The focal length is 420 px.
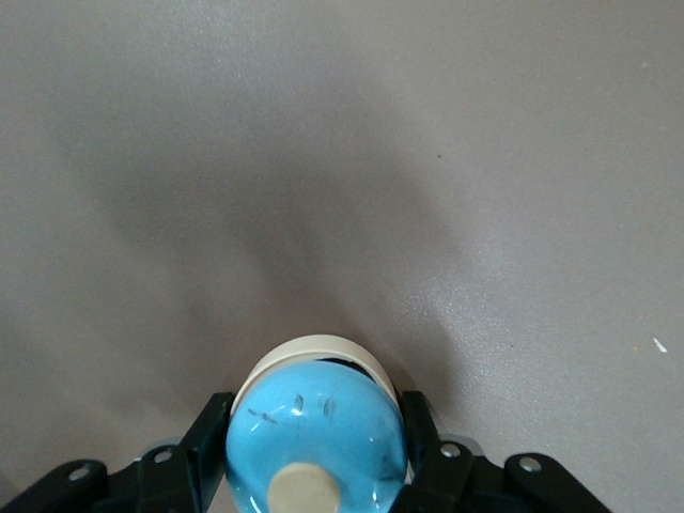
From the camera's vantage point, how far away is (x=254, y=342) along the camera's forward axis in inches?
5.92

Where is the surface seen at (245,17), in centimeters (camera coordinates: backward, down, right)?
(-14.2, -8.4, -3.4)

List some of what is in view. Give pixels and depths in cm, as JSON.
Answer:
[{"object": "blue bell", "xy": [315, 432], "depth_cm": 11.3}]

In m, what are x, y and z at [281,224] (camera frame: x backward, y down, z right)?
(-0.147, -0.012, -0.022)

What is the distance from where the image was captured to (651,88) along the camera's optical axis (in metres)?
0.140

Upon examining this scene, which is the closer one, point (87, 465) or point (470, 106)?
point (87, 465)

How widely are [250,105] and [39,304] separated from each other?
0.107 meters

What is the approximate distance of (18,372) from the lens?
154 millimetres

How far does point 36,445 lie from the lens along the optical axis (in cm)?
15.6

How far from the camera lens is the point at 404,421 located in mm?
139

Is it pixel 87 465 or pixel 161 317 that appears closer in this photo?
pixel 87 465

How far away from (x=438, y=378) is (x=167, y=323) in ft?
0.331

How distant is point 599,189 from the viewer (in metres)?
0.143

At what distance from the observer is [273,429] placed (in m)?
0.115

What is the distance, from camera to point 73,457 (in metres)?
0.156

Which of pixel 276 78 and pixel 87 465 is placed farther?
pixel 276 78

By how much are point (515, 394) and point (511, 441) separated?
1.8cm

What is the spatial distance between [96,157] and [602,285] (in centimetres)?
18.6
